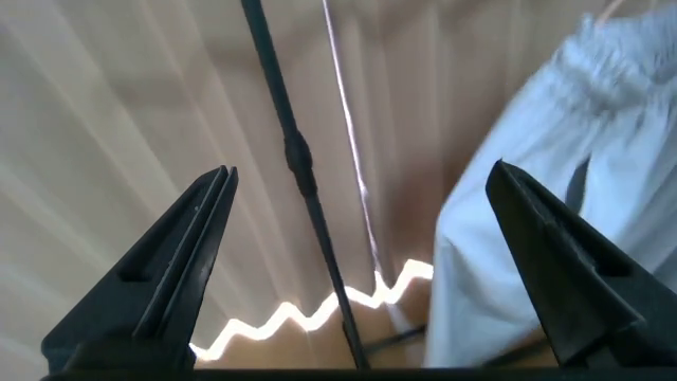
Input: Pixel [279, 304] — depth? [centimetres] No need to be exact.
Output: 99 cm
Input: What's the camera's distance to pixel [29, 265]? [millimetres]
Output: 672 mm
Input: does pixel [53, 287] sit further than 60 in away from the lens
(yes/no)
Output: no
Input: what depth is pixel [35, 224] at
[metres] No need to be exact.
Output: 0.62 m
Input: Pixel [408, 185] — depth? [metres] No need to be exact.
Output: 0.84 m
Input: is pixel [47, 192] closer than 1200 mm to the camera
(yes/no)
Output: yes
